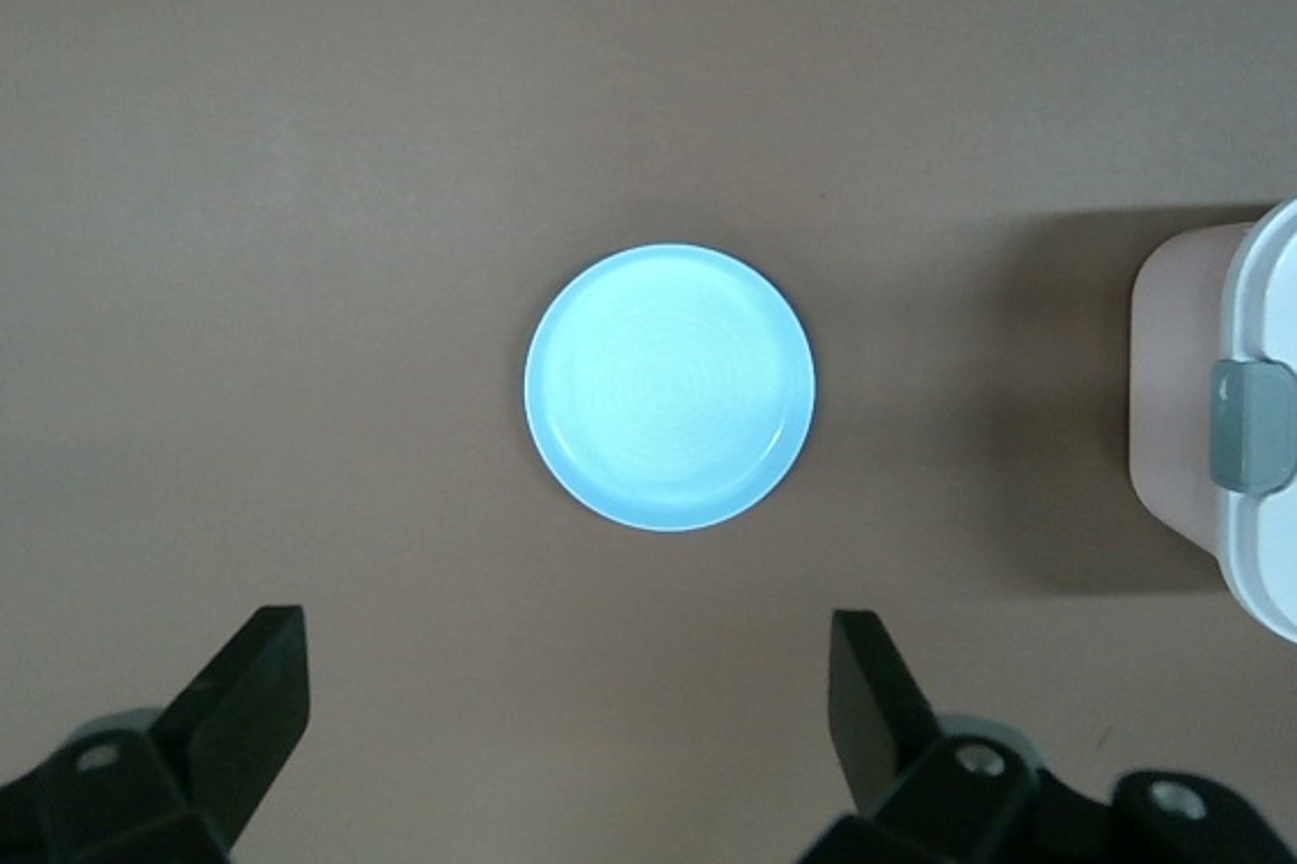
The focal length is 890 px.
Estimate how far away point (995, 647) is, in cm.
60.1
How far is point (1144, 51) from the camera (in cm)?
56.5
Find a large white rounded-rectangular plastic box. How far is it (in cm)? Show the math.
Position in the image: (1286, 454)
Edge pixels: (1239, 228), (1239, 601)
Size in the image = 601 - 228 = 373 px
Actual size: about 19.2 cm
Distance = focal length * actual size / size in the image = 890 * 19.2 / 373 = 45.8 cm
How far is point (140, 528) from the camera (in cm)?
60.2
